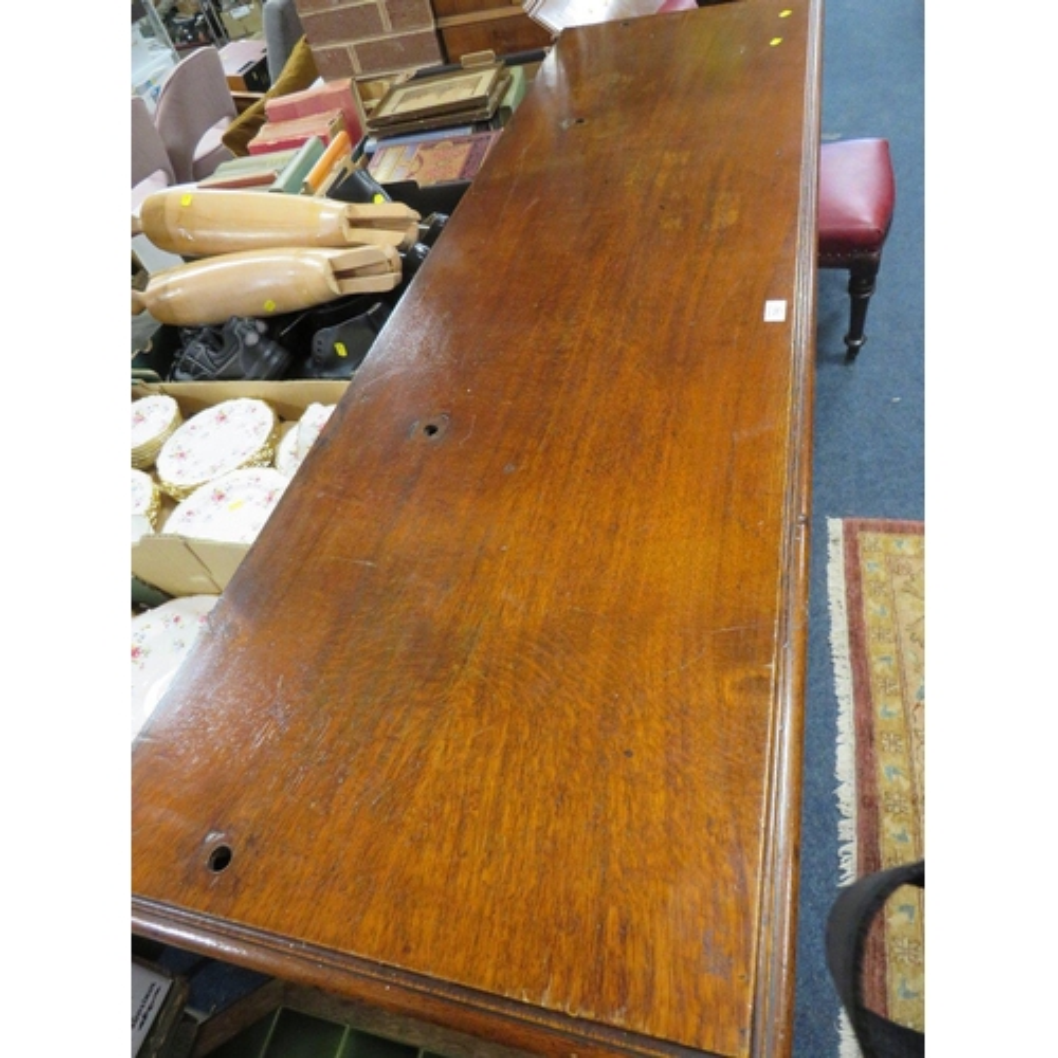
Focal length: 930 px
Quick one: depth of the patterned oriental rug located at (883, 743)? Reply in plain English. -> Its depth is about 1.61m.
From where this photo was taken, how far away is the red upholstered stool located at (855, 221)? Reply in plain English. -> Roughly 1.87m from the viewpoint.
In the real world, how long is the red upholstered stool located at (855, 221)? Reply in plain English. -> My estimate is 0.45m.
